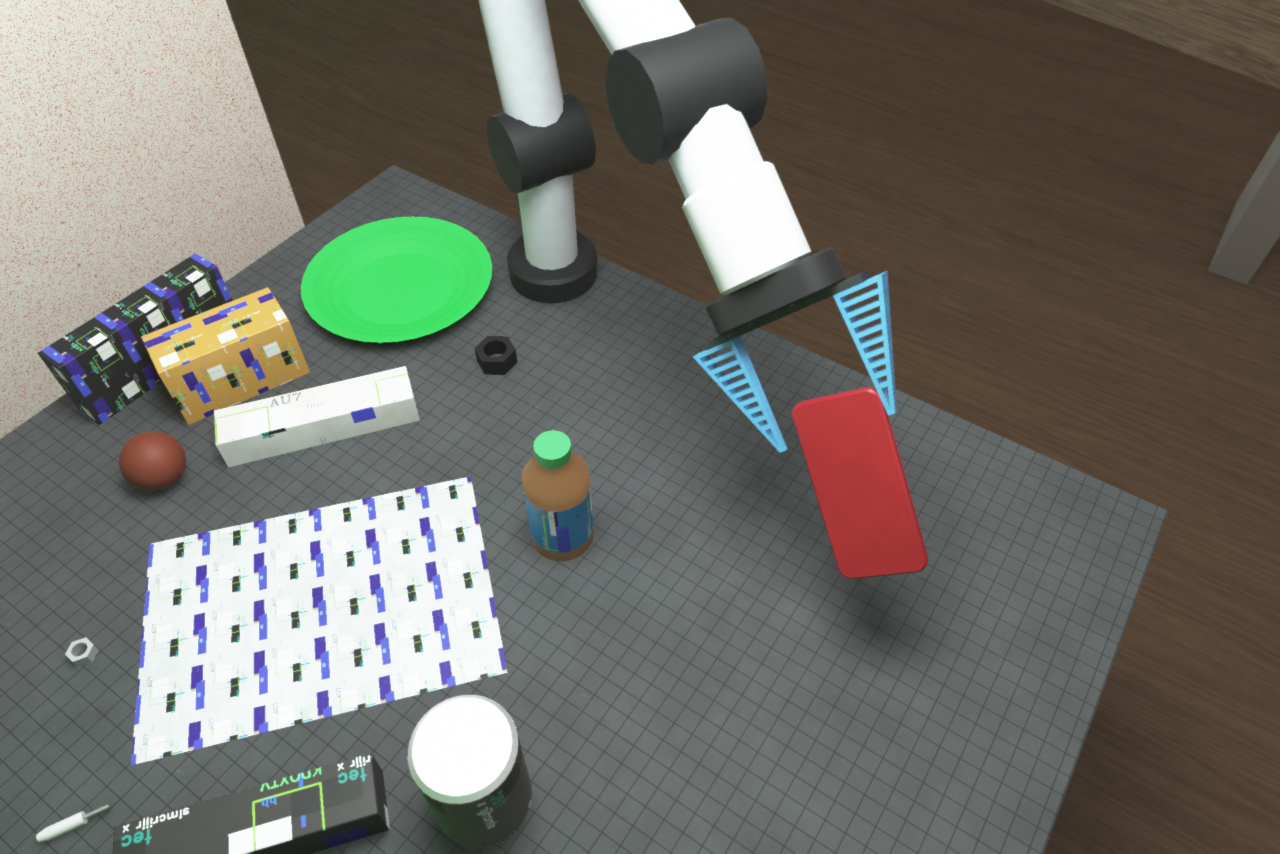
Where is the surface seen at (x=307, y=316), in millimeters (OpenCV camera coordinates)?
(-377, -125, 1034)

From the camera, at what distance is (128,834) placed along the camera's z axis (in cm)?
64.2

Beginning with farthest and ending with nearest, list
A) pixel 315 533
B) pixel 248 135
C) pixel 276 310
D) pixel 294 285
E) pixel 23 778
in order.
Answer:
pixel 248 135 > pixel 294 285 > pixel 276 310 > pixel 315 533 > pixel 23 778

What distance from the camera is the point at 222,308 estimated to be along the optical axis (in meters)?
0.93

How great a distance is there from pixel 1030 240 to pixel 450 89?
5.220ft

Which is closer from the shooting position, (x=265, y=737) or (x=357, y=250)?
(x=265, y=737)

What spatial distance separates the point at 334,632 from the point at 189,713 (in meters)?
0.12

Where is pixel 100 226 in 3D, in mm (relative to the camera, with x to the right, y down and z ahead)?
(-712, -265, 1204)

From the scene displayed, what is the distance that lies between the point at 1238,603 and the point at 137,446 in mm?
1649

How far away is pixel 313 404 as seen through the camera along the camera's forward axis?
0.90 m

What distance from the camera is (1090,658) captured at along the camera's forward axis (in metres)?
0.77

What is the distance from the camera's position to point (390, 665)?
76.6 centimetres

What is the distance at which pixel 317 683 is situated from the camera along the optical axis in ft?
2.48

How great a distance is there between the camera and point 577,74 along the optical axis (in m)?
2.61

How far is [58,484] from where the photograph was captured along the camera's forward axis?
0.89 meters

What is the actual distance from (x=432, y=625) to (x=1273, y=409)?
5.811 ft

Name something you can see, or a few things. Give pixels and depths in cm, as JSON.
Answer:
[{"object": "box", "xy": [226, 354], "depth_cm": 90.3}, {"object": "ball", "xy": [152, 461], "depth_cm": 84.2}]

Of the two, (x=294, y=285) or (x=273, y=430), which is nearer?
(x=273, y=430)
